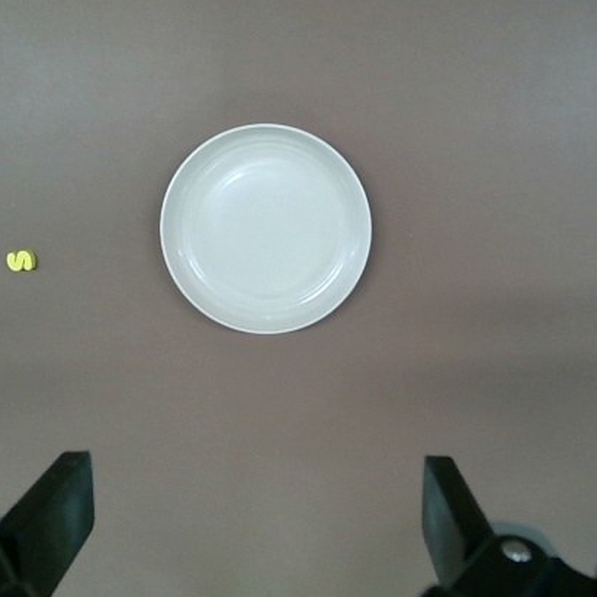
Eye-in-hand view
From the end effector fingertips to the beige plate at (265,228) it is 39.2 cm.
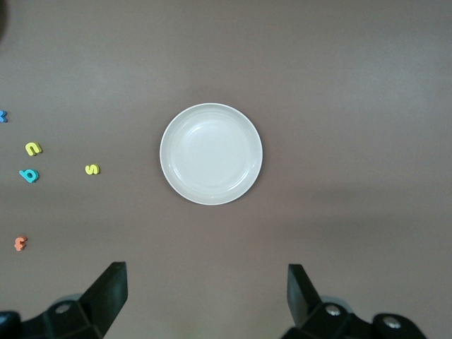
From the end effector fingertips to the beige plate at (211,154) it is 39.2 cm.
